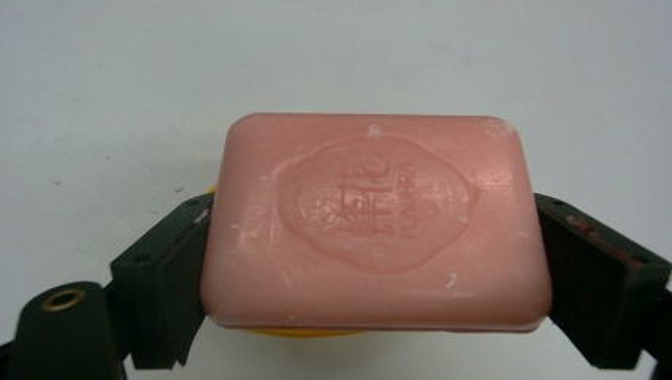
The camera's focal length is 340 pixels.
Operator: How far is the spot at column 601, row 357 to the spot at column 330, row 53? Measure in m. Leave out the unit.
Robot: 0.216
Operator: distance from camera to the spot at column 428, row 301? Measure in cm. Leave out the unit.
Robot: 6.7
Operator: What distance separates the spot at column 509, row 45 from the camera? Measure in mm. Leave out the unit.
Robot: 257
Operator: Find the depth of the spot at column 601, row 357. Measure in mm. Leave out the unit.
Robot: 66
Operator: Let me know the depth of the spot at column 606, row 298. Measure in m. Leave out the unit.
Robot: 0.065
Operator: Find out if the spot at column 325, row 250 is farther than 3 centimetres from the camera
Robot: yes
